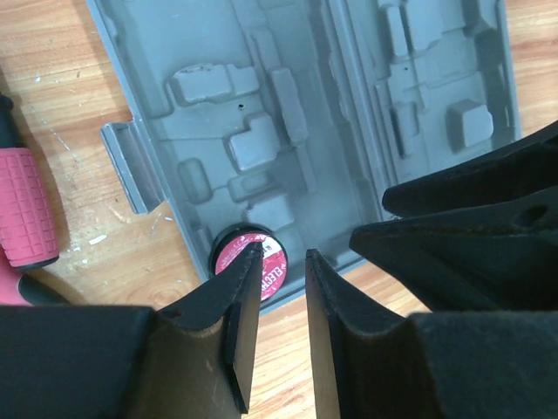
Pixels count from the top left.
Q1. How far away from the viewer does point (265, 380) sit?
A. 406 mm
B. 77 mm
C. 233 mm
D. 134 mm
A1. C.

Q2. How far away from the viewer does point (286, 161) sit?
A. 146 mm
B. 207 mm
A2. B.

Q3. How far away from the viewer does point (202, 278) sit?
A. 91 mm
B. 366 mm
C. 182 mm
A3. C.

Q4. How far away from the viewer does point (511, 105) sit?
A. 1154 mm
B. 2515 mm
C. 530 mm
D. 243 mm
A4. D.

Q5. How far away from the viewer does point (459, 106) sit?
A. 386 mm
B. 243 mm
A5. B.

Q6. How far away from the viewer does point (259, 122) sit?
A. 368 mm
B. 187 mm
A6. B.

